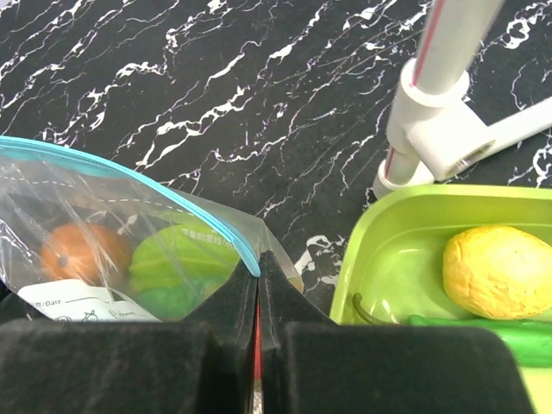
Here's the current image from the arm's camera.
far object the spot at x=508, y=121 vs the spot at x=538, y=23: spot at x=538, y=23
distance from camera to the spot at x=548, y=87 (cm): 38.4
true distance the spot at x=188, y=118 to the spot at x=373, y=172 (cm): 21.3
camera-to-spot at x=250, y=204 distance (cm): 37.9
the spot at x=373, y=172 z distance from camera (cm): 37.6
